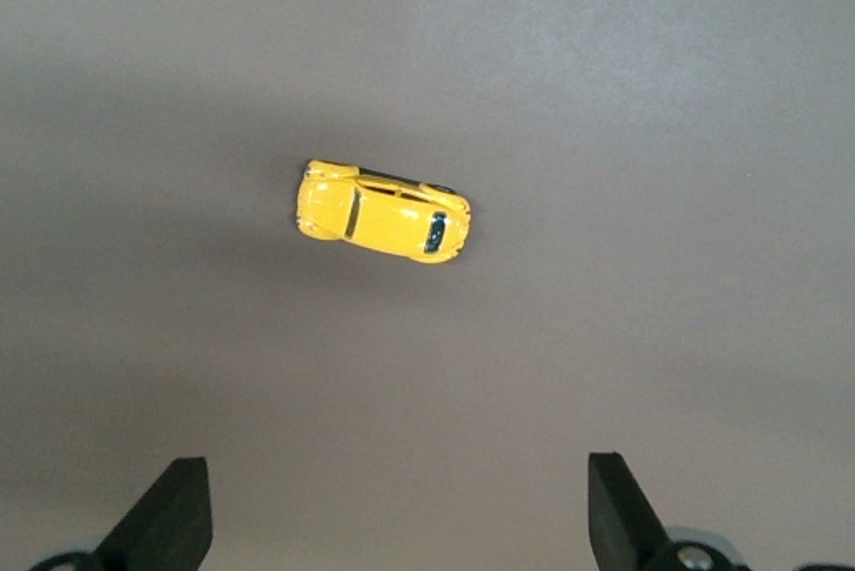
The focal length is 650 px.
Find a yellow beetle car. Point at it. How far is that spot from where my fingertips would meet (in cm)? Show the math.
Where the fingertips would meet: pixel (400, 463), depth ≈ 16.4 cm
Yellow beetle car: pixel (366, 208), depth ≈ 36.8 cm
Ahead = object depth − fingertip depth = 36.8 − 16.4 = 20.4 cm
Right of the fingertips ≈ -3.3 cm
Down from the fingertips ≈ -7.1 cm
Distance = √(ahead² + right² + down²) = √(20.4² + (-3.3)² + (-7.1)²) = 21.9 cm
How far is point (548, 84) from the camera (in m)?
0.39
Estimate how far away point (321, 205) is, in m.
0.37
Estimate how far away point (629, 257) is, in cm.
41.3
